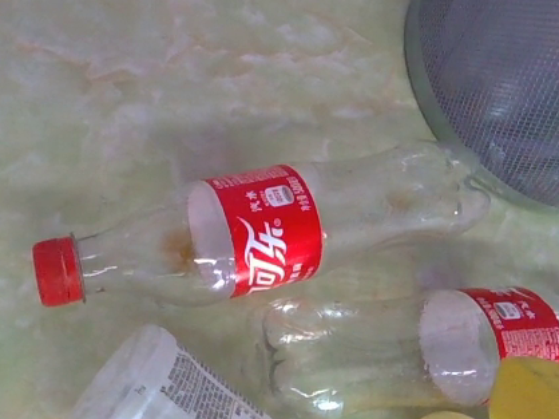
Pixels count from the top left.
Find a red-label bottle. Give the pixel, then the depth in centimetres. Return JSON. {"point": [256, 240], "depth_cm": 24}
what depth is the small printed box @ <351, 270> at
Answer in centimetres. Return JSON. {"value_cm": null}
